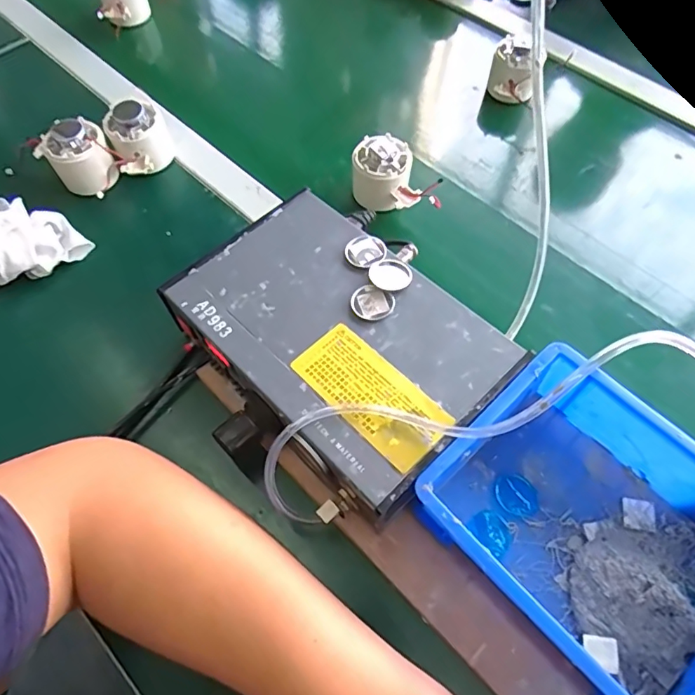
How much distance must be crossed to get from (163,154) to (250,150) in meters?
1.254

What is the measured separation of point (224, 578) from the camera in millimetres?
282

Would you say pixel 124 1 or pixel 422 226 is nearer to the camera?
pixel 422 226

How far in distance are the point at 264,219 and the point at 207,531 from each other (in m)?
0.245

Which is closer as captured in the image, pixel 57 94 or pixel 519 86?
pixel 519 86

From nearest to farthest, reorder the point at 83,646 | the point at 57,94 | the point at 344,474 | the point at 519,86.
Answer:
1. the point at 344,474
2. the point at 83,646
3. the point at 519,86
4. the point at 57,94

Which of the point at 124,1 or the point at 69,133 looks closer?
the point at 69,133

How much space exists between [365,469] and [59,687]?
346mm

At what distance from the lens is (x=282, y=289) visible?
38.6cm

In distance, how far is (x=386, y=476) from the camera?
0.311m

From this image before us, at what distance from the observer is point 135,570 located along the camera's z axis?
0.921 ft

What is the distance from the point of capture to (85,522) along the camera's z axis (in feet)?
0.945

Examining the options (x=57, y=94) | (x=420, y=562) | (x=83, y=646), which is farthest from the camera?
(x=57, y=94)

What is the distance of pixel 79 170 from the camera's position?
0.480 metres

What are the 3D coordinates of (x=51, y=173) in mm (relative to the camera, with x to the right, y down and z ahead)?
(-299, -176, 517)

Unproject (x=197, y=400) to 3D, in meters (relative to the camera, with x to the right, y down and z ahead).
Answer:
(-0.122, 0.043, 0.415)

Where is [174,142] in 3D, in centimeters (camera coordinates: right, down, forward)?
(-17.8, -21.1, 52.7)

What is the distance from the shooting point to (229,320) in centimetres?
37.2

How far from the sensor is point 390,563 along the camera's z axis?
348mm

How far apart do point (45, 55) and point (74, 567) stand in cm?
63.0

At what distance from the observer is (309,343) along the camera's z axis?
0.360m

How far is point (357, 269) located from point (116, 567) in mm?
251

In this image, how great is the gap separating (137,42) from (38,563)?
639 mm
